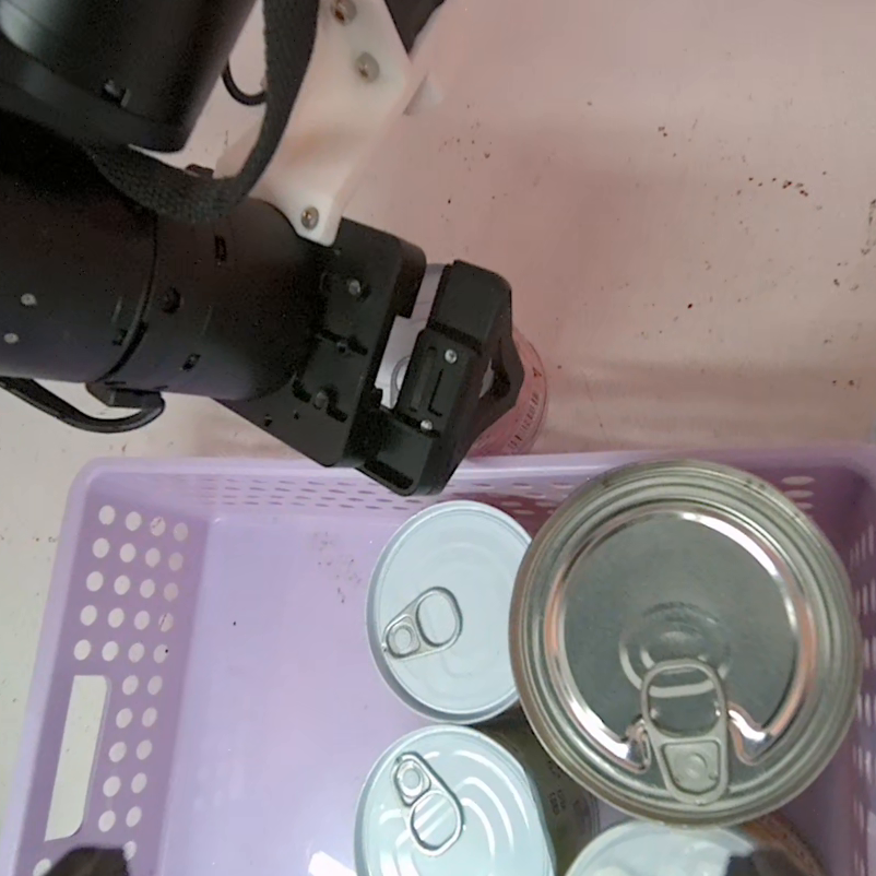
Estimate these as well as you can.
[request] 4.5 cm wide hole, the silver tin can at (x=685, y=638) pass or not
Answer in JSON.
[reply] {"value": false}
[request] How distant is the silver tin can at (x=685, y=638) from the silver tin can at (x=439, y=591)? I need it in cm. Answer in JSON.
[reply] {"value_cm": 10.9}
